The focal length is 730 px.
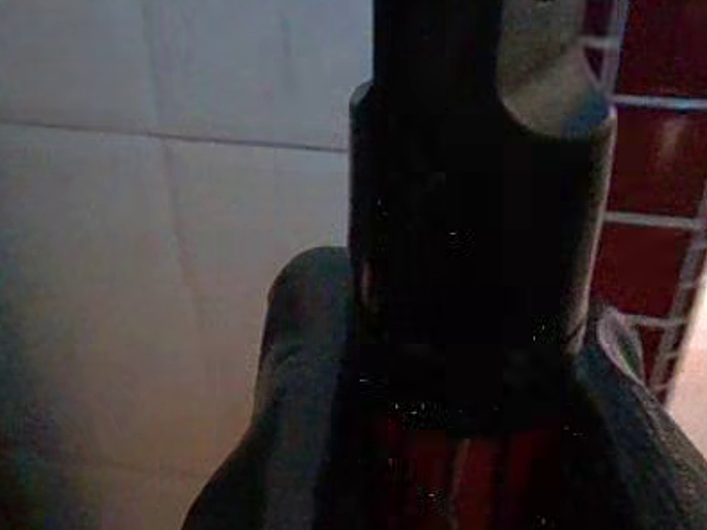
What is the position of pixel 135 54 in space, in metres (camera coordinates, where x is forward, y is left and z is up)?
(0.324, 0.093, 0.089)

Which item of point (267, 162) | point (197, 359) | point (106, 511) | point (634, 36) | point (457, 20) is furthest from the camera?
point (106, 511)

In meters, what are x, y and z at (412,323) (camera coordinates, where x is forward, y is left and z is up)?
(0.065, -0.005, -0.005)

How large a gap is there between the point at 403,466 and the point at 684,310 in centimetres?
28.6

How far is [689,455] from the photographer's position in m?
0.063

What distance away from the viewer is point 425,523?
76 millimetres

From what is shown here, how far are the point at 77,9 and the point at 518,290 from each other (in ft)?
1.014

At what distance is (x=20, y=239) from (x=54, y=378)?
0.327 ft

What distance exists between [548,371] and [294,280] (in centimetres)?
3.9

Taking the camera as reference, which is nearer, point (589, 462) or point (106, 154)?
point (589, 462)

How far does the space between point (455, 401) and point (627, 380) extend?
0.060ft

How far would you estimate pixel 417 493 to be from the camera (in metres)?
0.074

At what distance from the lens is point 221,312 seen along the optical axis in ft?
1.280

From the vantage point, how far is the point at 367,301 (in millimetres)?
69

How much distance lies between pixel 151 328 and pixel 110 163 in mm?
99

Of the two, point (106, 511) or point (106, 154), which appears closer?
point (106, 154)

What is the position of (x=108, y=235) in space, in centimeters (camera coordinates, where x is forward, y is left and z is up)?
(38.4, 12.5, 1.5)

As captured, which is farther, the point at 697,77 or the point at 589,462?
the point at 697,77

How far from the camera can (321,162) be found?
1.066 ft

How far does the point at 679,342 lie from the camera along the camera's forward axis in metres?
0.333

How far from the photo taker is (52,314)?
42.7 cm

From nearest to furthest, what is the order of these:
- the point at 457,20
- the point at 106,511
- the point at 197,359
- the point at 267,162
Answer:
the point at 457,20
the point at 267,162
the point at 197,359
the point at 106,511

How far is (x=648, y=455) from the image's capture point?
2.44 inches
